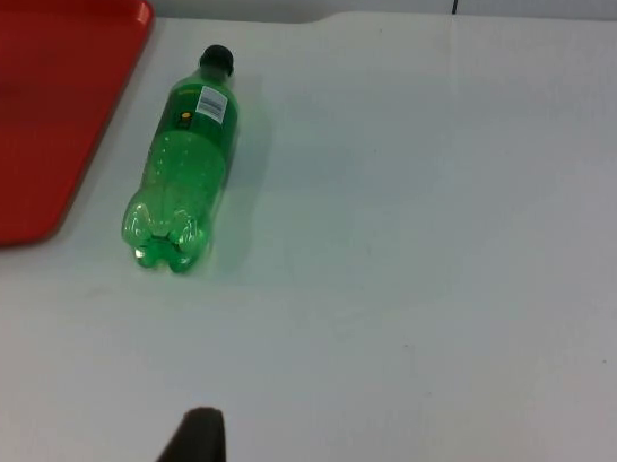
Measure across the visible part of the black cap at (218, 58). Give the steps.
Real size ~ 2.8 cm
Edge pixels: (203, 53), (233, 63)
Size in pixels = sqrt((233 - 203)**2 + (63 - 53)**2) = 32 px
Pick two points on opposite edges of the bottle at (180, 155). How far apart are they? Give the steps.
Real size ~ 6.1 cm
Edge pixels: (151, 148), (227, 168)
Size in pixels = sqrt((227 - 151)**2 + (168 - 148)**2) = 79 px
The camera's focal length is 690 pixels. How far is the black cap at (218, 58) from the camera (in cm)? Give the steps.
Depth = focal length * real size / size in pixels = 690 * 2.8 / 32 = 60.4 cm
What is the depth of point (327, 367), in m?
0.452
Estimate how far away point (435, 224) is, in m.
0.531
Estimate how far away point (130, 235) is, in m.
0.487
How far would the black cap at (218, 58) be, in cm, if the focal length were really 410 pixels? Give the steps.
Depth = focal length * real size / size in pixels = 410 * 2.8 / 32 = 35.9 cm
